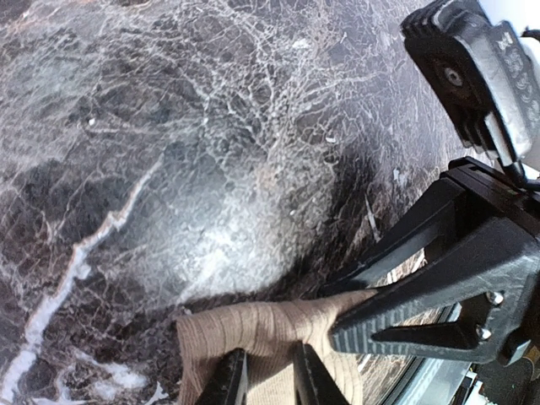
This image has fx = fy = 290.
> Depth check: which is nearer the camera, point 390,225 or point 218,236?
point 218,236
> Depth check: which is nearer the camera, point 372,164 or point 499,239?
point 499,239
> Depth check: which is nearer the camera, point 326,250 or point 211,92?
point 211,92
> How far from the camera would you say point 223,325 is in inches?
3.3
> How far is point 326,250 located from point 499,239 in inches?
2.9
